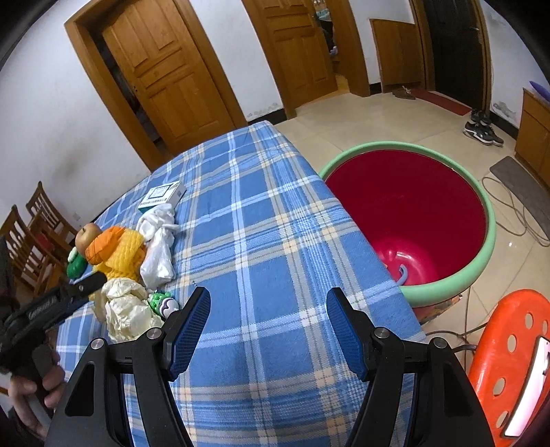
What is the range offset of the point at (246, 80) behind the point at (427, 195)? 1.11 m.
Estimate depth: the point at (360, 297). 0.14 m.
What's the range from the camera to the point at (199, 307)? 0.10 m.
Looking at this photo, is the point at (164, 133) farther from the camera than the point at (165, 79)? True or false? True.
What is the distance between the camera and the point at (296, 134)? 1.51 m.
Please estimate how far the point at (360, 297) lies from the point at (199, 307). 0.11 m.
